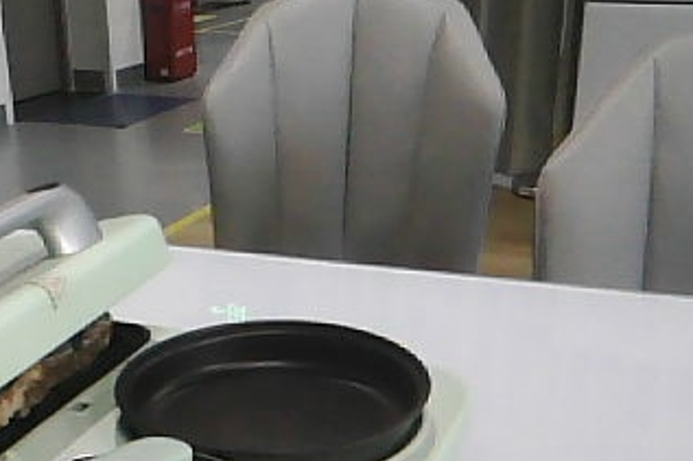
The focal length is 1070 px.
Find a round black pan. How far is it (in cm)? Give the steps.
Location: (289, 400)
Opposite edges: (119, 402), (423, 402)
Size in pixels = 423 − 119 = 304 px
True size ≈ 15.5 cm
Depth = focal length × true size ÷ size in pixels = 1070 × 15.5 ÷ 304 = 54.6 cm
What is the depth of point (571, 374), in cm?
74.4
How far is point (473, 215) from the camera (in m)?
1.724
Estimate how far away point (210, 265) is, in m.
0.993
